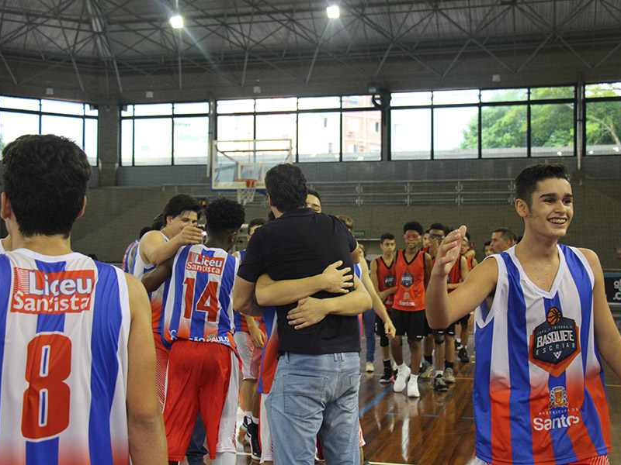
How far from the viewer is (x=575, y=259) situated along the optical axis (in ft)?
8.75

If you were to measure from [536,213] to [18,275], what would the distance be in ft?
6.75

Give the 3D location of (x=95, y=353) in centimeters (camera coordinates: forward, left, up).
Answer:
(163, 59, -33)

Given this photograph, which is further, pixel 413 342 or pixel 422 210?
pixel 422 210

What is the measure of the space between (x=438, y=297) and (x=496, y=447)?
2.25 feet

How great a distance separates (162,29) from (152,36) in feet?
3.69

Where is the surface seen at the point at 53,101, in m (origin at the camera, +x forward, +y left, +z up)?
(22.44, 9.72, 4.97)

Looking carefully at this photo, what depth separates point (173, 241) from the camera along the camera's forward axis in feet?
12.0

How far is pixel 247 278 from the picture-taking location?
2.90 m

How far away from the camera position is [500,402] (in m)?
2.53

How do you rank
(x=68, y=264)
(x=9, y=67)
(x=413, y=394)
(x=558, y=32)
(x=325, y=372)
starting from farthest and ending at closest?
(x=9, y=67), (x=558, y=32), (x=413, y=394), (x=325, y=372), (x=68, y=264)

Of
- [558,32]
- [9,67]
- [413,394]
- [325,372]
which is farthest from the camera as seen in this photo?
[9,67]

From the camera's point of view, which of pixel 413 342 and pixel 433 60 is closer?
pixel 413 342

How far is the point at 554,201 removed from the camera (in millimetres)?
2599

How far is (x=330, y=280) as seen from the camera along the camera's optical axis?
2.80 m

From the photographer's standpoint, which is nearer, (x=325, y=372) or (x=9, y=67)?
(x=325, y=372)

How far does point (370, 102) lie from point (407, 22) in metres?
3.30

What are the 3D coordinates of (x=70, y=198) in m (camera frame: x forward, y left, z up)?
(1.66, 0.67, 0.09)

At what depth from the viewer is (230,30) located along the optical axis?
1951 cm

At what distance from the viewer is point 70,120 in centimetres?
2267

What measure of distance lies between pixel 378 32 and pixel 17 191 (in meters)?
18.3

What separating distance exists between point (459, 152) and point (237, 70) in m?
8.51

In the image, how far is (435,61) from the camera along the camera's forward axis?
20.4m
